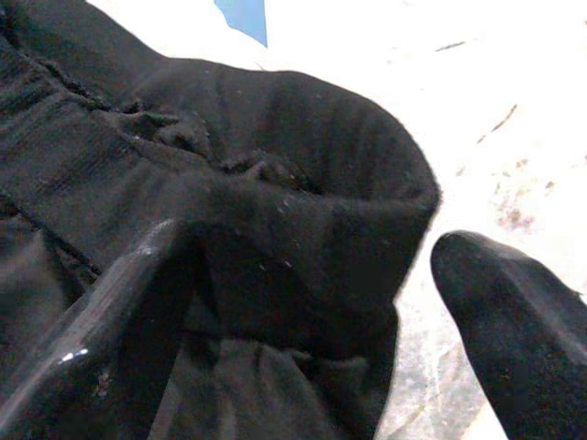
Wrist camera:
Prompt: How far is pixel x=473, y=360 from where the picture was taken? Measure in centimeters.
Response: About 8 cm.

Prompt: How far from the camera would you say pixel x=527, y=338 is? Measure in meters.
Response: 0.07 m, roughly.

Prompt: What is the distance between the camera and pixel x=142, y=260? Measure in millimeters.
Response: Pixel x=142, y=260 sits about 73 mm away.

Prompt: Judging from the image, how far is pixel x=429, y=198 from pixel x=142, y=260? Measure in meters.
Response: ~0.06 m

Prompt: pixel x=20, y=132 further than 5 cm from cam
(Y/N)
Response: Y

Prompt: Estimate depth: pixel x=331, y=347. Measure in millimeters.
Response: Maybe 103 mm.

